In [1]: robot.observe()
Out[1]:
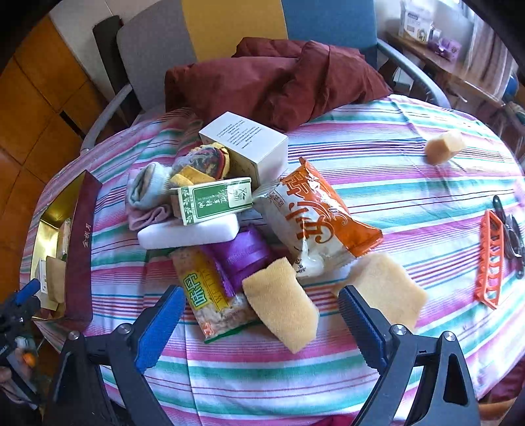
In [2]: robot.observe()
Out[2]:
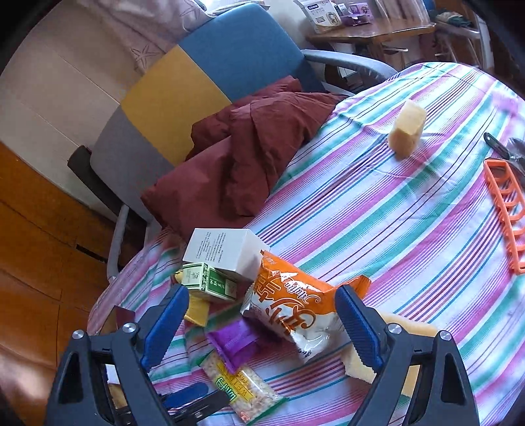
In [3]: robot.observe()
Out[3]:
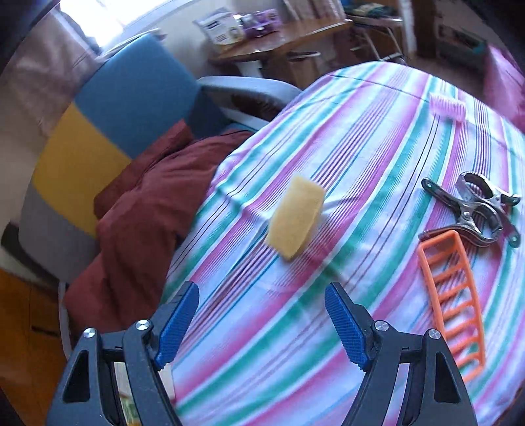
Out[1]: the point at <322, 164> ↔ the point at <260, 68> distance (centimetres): 19
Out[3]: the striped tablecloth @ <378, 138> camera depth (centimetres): 19
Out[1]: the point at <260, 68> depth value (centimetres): 25
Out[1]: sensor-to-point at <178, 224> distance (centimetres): 17
